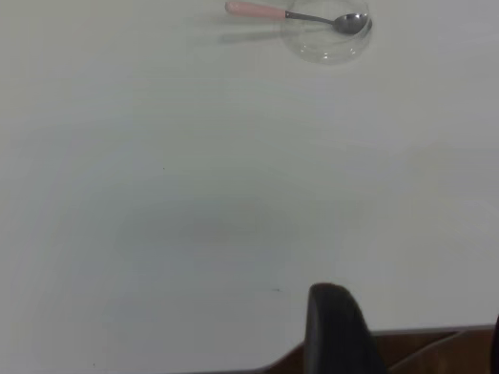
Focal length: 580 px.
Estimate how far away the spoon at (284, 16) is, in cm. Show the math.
Physical size ≈ 13.8 cm
Endpoints: (226, 11), (364, 24)
Size in pixels = √((364 − 226)² + (24 − 11)²) = 139 px
Depth = focal length × physical size / size in pixels = 580 × 13.8 / 139 = 57.6 cm
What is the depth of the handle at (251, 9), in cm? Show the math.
Physical size ≈ 6.3 cm
Endpoints: (225, 7), (286, 13)
Size in pixels = √((286 − 225)² + (13 − 7)²) = 61 px
Depth = focal length × physical size / size in pixels = 580 × 6.3 / 61 = 59.9 cm
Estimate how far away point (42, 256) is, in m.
0.49
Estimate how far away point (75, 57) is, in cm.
58.2
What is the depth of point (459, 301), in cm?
46.7
